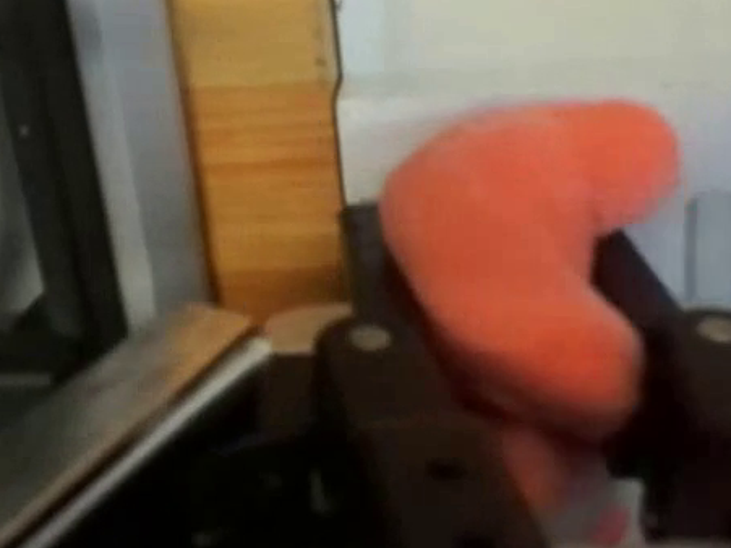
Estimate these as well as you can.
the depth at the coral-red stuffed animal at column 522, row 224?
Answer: Close to 13.5 centimetres.
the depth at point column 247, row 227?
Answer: Close to 17.4 centimetres.
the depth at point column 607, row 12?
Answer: Close to 18.5 centimetres.
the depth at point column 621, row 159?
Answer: Close to 14.5 centimetres.
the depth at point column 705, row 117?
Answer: Close to 15.2 centimetres.
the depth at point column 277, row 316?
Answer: Close to 17.7 centimetres.
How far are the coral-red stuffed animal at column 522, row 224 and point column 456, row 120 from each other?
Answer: ~2.5 centimetres
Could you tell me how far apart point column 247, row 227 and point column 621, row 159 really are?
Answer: Roughly 5.7 centimetres in a straight line.
